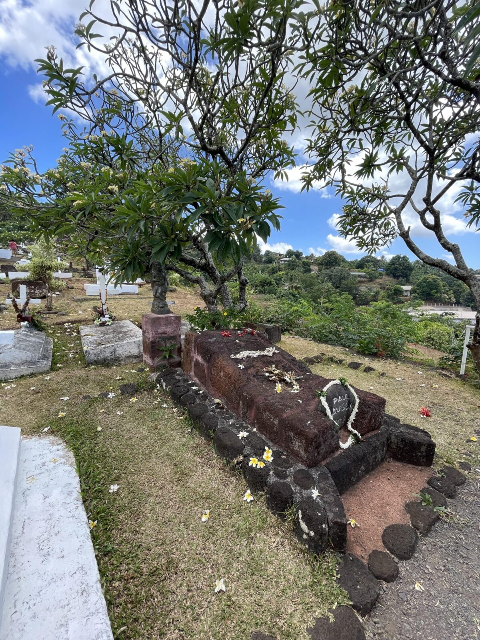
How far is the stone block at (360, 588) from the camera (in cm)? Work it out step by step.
Edge pixels: (341, 555), (373, 606)
Physical size ~ 31.4 cm
Size in the image = sqrt((373 - 341)**2 + (606 - 555)**2) = 60 px
Focal length ~ 260 px
Depth = focal length * physical size / size in the image = 260 * 31.4 / 60 = 136.1 cm
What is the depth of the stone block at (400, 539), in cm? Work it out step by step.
Edge pixels: (400, 523), (400, 560)
Physical size ~ 22.4 cm
Size in the image = 560 - 523 = 37 px
Depth = focal length * physical size / size in the image = 260 * 22.4 / 37 = 157.4 cm
